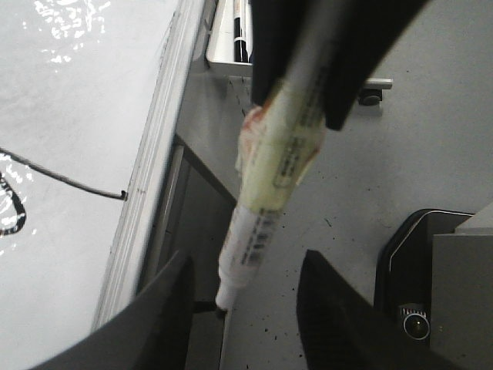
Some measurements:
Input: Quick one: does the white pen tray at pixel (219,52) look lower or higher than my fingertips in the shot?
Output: In the shot, the white pen tray at pixel (219,52) appears higher than the fingertips.
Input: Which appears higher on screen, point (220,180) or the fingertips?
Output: In the photo, point (220,180) appears higher than the fingertips.
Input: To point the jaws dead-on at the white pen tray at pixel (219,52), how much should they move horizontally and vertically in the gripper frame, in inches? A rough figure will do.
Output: Go 1 in to the left and 2 in up.
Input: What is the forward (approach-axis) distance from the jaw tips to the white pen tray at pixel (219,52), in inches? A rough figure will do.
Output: 14 in forward.
